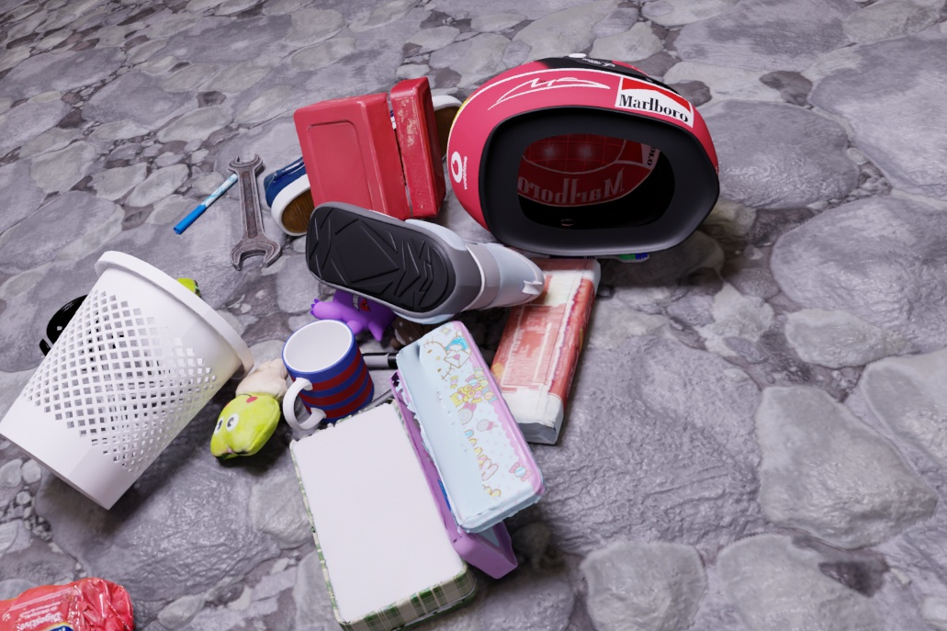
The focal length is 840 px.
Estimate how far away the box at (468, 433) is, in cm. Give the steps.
Edge pixels: (410, 344), (515, 568)
Real size across the line of sight ≈ 21.0 cm
Apparent size = sqrt((515 - 410)^2 + (568 - 344)^2) = 247 px
Distance = focal length * real size / apparent size = 840 * 21.0 / 247 = 71.4 cm
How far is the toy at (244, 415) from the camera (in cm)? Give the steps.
Edge pixels: (281, 360), (217, 458)
Real size across the line of sight ≈ 11.8 cm
Apparent size = sqrt((281 - 217)^2 + (458 - 360)^2) = 117 px
Distance = focal length * real size / apparent size = 840 * 11.8 / 117 = 84.7 cm
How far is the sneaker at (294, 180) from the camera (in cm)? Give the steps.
Edge pixels: (264, 203), (460, 105)
Real size across the line of sight ≈ 29.3 cm
Apparent size = sqrt((460 - 264)^2 + (203 - 105)^2) = 219 px
Distance = focal length * real size / apparent size = 840 * 29.3 / 219 = 112.4 cm
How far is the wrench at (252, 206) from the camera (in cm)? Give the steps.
Edge pixels: (255, 155), (267, 266)
Real size across the line of sight ≈ 15.7 cm
Apparent size = sqrt((267 - 255)^2 + (266 - 155)^2) = 112 px
Distance = focal length * real size / apparent size = 840 * 15.7 / 112 = 117.8 cm
